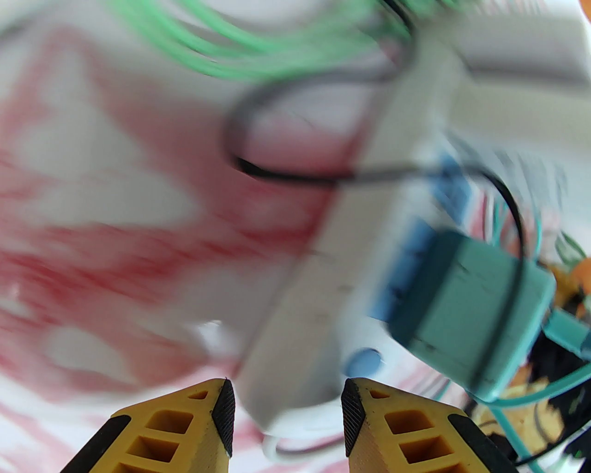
depth of the point at 418,317 = 95 millimeters
depth of the point at 395,141 = 92 millimeters
depth of the point at 142,102 = 66 millimeters
